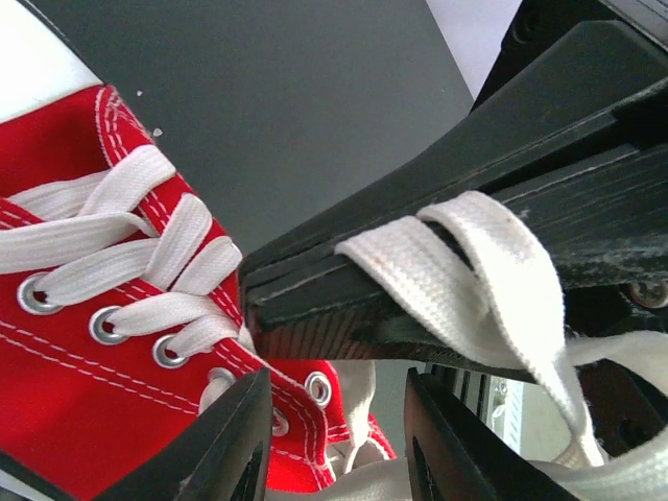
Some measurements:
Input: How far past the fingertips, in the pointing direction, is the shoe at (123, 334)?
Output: 1.0 centimetres.
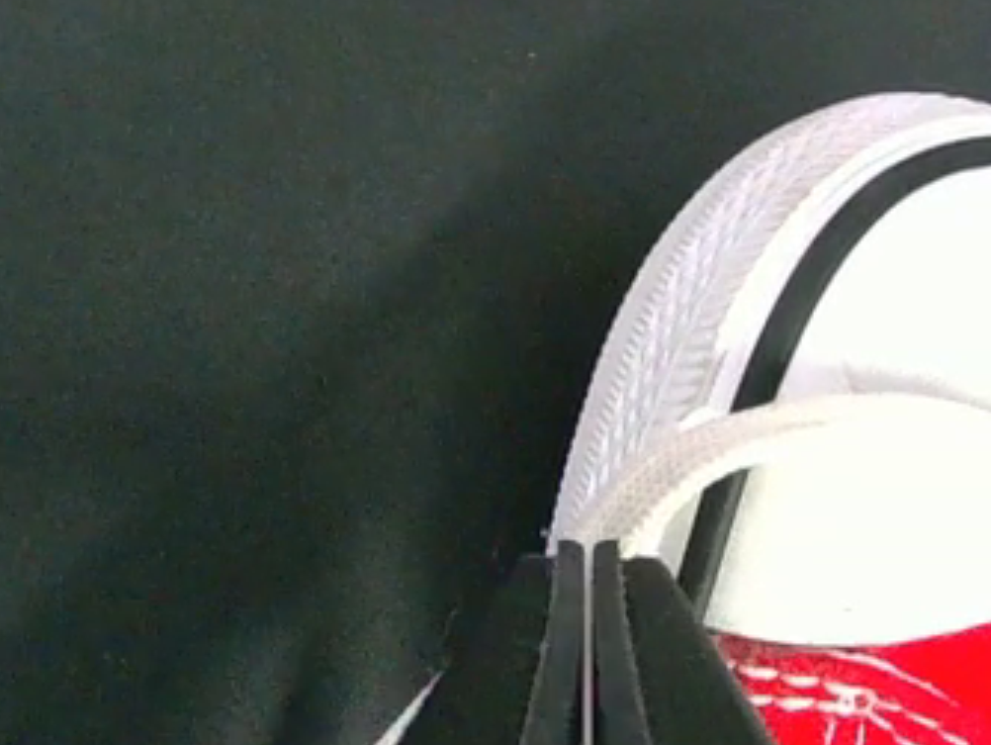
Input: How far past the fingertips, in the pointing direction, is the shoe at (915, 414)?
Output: 0.8 centimetres.
